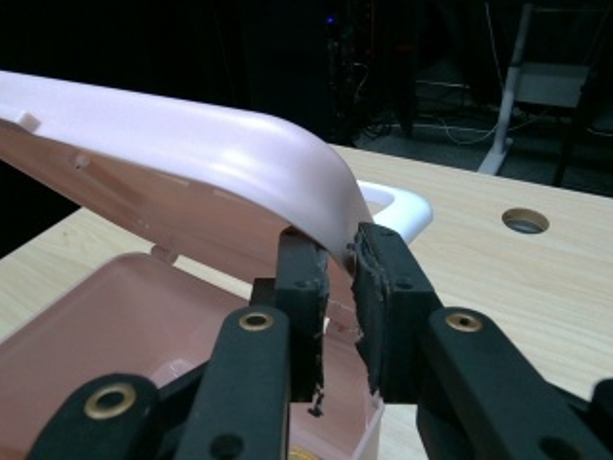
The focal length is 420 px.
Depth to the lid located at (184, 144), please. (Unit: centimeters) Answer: Depth: 8.9 centimetres.
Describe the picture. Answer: A black two-fingered gripper holds the edge of a pale pink box's open lid above a light wooden table.
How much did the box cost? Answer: I can't tell the box's price from the photo.
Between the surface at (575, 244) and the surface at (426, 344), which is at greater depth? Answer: The surface at (575, 244) is the more distant one.
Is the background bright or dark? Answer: The background behind the table is very dark.
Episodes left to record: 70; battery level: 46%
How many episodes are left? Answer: There are 70 episodes left to record.
